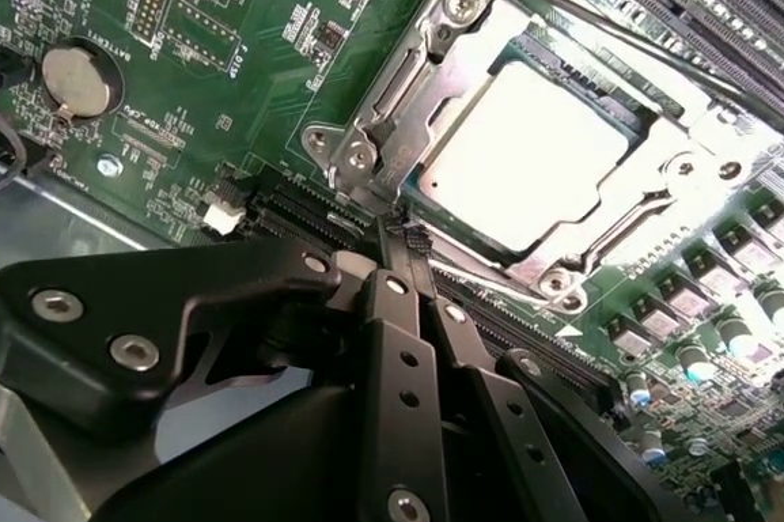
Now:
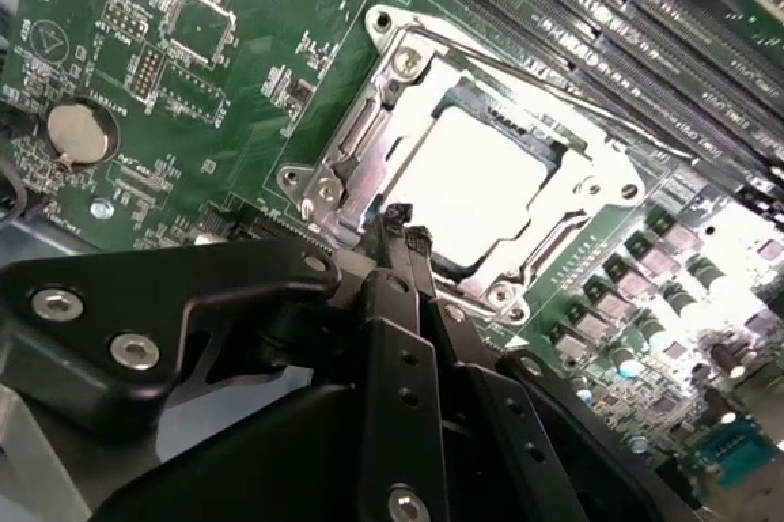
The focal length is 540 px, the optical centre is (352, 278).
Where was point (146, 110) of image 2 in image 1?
[151, 55]
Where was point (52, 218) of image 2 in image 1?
[58, 173]
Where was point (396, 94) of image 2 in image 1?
[446, 43]
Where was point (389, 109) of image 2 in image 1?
[436, 62]
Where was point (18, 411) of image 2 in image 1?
on the gripper
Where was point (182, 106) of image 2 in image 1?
[192, 51]
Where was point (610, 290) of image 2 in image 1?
[688, 284]
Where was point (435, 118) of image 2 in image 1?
[493, 75]
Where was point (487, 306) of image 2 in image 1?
[538, 294]
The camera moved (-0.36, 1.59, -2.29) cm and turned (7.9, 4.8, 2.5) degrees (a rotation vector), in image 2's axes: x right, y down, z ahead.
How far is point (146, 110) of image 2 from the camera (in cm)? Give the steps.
In image 1: (151, 55)
Lens distortion: small
Corrected for the turn = (151, 55) rotated by (-7.9, -4.8, -2.5) degrees = (100, 141)
Parallax in x = 100 − 146 = -46 px
Pixels from centre = 100 − 352 = -252 px
Depth = (focal length × move right − pixels from centre × move ahead) / parallax = (540 × (-0.36) − (-252) × (-2.29)) / (-46) = (-194.4 − 577.08) / (-46) = -771.48 / (-46) = 16.8 cm
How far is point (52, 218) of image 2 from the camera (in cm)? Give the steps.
In image 1: (58, 173)
Lens distortion: small
Corrected for the turn = (58, 173) rotated by (-7.9, -4.8, -2.5) degrees = (-1, 260)
Parallax in x = -1 − 52 = -53 px
Pixels from centre = -1 − 352 = -353 px
Depth = (focal length × move right − pixels from centre × move ahead) / parallax = (540 × (-0.36) − (-353) × (-2.29)) / (-53) = (-194.4 − 808.37) / (-53) = -1002.77 / (-53) = 18.9 cm
